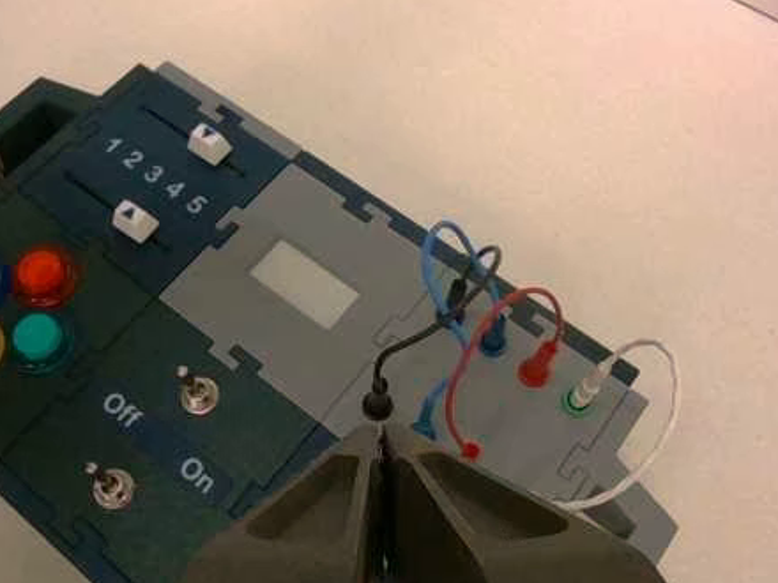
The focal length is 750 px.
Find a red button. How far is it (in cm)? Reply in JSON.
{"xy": [43, 269], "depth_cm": 34.9}
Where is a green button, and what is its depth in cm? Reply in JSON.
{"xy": [38, 338], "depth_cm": 33.5}
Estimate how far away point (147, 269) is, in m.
0.36
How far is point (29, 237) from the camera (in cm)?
36.6
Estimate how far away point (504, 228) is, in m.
0.46
